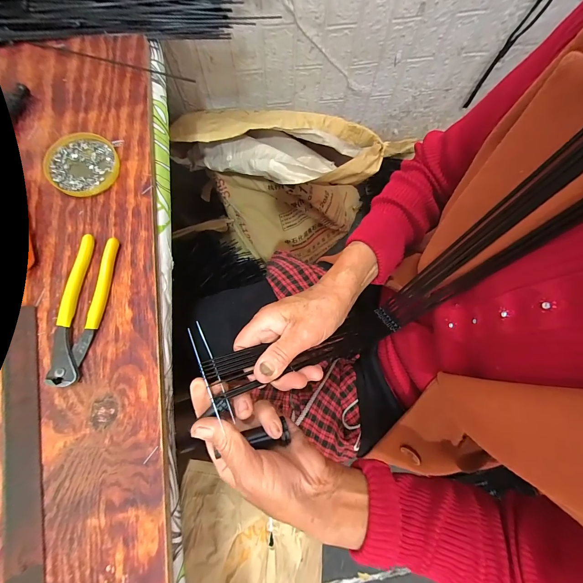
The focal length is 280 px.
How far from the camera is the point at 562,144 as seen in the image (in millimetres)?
154

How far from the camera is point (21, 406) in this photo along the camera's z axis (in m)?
0.28

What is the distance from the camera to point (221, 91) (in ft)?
2.57

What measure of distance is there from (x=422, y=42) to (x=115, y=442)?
1038 millimetres

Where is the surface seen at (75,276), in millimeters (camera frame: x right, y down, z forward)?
(-247, -17, 321)

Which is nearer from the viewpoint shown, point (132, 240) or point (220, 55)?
point (132, 240)

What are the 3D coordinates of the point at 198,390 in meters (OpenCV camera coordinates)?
(-0.082, 0.087, 0.244)

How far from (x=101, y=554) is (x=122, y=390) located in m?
0.15

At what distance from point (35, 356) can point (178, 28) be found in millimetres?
523

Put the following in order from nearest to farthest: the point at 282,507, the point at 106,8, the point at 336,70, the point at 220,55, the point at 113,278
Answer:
the point at 282,507, the point at 113,278, the point at 106,8, the point at 220,55, the point at 336,70

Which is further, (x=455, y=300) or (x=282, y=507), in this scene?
(x=455, y=300)

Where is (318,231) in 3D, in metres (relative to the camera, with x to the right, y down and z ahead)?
(0.103, -0.230, 1.080)

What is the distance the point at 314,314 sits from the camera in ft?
0.85

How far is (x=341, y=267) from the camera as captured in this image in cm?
28.7

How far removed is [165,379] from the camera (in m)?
0.33

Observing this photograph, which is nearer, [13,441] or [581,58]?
[581,58]

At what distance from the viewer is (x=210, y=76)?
29.05 inches

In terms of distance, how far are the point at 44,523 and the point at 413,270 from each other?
485mm

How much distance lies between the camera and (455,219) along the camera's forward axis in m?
0.22

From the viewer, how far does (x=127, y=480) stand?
279mm

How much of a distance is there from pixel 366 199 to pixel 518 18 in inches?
23.89

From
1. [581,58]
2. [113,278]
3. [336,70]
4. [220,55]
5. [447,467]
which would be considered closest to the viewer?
[581,58]

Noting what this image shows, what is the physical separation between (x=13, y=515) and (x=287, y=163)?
623mm
